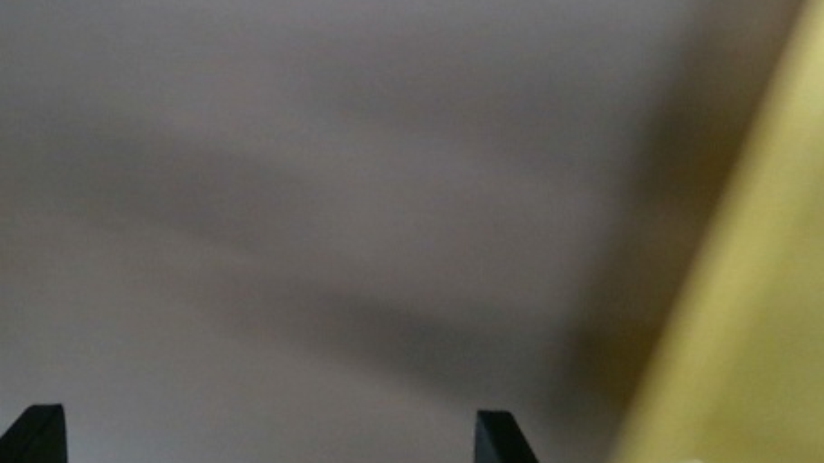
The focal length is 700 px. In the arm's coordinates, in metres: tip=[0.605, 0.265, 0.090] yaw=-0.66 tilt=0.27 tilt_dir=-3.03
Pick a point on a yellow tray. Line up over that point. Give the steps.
Yellow tray: pixel (790, 277)
Spot straight below the gripper: (339, 264)
Gap right in the picture ≈ 0.144 m
Gap up in the picture ≈ 0.007 m
Picture right, in the arm's axes = (cos(yaw), sin(yaw)) = (cos(-0.66), sin(-0.66)) = (0.790, -0.613)
Picture up, in the arm's axes = (-sin(yaw), cos(yaw)) = (0.613, 0.790)
Move = gap right × picture right + gap up × picture up = 0.144 × (0.790, -0.613) + 0.007 × (0.613, 0.790) = (0.118, -0.083) m
Target = tip + move = (0.605, 0.265) + (0.118, -0.083) = (0.723, 0.182) m
Distance to move = √(0.118² + (-0.083)²) = 0.144 m
Lined up before moving (within 0.02 m)? 0.144 ≥ 0.02, so no
